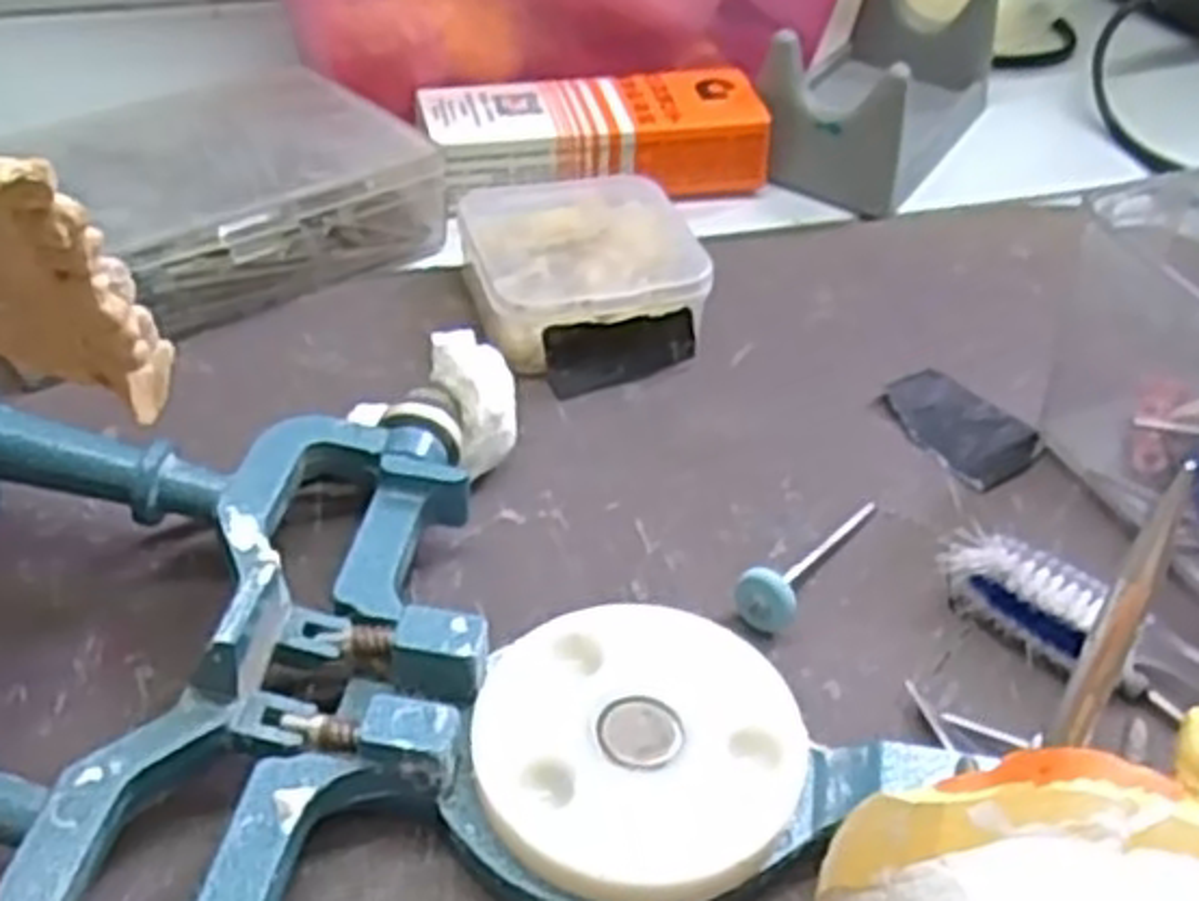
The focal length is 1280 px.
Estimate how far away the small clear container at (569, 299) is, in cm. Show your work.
Opposite edges: (465, 284), (713, 284)
True size ≈ 6.3 cm
Apparent size = 713 − 465 = 248 px
Distance from the camera = focal length × true size ÷ apparent size = 1280 × 6.3 ÷ 248 = 32.5 cm
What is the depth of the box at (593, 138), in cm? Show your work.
Opposite edges: (426, 134), (772, 121)
True size ≈ 10.1 cm
Apparent size = √((772 − 426)² + (134 − 121)²) = 346 px
Distance from the camera = focal length × true size ÷ apparent size = 1280 × 10.1 ÷ 346 = 37.4 cm
